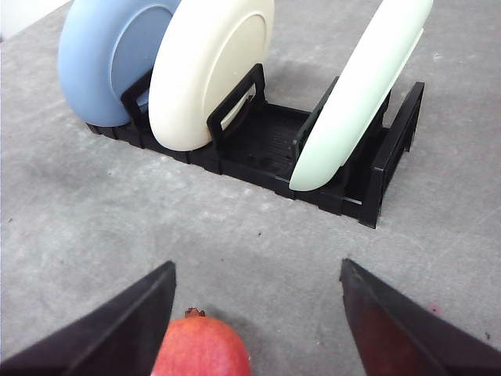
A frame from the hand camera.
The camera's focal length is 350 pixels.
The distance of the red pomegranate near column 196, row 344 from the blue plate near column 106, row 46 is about 11.7 in.
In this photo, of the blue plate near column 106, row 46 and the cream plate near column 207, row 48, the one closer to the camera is the cream plate.
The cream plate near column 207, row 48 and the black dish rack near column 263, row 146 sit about 5.7 in from each other.
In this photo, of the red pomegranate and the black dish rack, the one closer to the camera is the red pomegranate.
